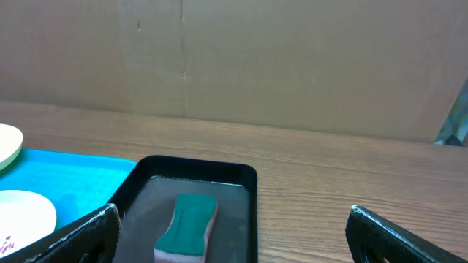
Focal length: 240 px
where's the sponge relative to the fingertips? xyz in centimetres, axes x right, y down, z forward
[-5.4, 8.9, 15.6]
